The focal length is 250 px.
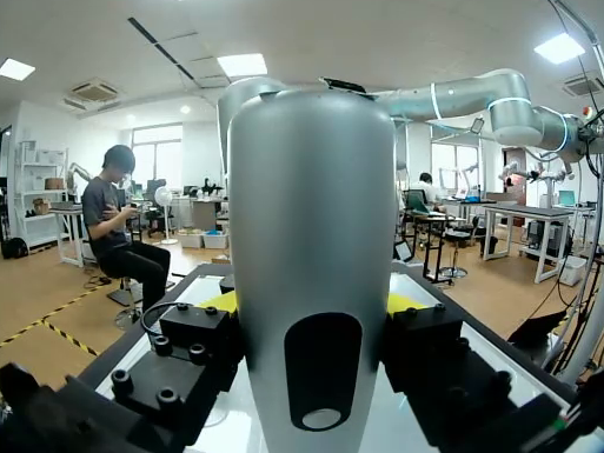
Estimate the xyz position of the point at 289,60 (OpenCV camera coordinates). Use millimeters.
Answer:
(-193, -2126, 2693)

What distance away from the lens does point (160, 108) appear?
12.608 ft

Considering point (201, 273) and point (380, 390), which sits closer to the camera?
point (380, 390)

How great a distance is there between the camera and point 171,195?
4.009 m

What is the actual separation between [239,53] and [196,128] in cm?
305.6

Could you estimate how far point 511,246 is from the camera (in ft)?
10.363

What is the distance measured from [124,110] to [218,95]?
6.593 ft

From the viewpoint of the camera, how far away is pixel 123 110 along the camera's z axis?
346.4cm

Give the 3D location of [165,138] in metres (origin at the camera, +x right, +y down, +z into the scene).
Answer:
(-3.307, -2.020, 5.048)

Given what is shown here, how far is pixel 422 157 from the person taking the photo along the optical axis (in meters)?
4.796

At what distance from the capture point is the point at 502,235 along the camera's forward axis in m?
3.746

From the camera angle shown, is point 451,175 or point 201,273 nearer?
point 201,273

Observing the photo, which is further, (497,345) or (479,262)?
(479,262)

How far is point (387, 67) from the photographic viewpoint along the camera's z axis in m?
2.744

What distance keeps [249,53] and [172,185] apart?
150.07 inches

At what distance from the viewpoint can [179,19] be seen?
59.30 inches

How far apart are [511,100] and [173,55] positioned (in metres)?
3.287

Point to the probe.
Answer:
(312, 292)
